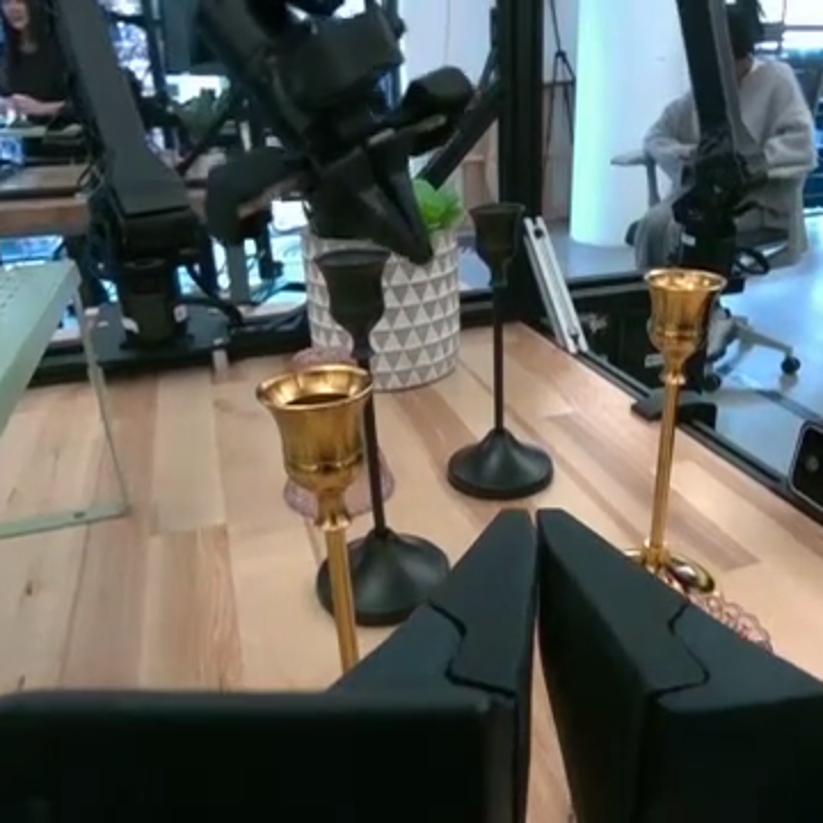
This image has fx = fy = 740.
How far ahead of the fingertips, along the approach axis, is the tall gold holder at (314, 398)? (in cm) Use a full sentence. The gripper's remaining advance to be level with the tall gold holder at (314, 398) is 10 cm.
How far must I translate sideways so my jaws align with the tall gold holder at (314, 398)? (in cm) Use a full sentence. The left-right offset of the tall gold holder at (314, 398) with respect to the end effector is 5 cm left.
Estimate the distance between the fingertips and the black candle holder at (501, 469). (in cm) Use a full sentence. The separation between the fingertips and the black candle holder at (501, 469) measures 36 cm.
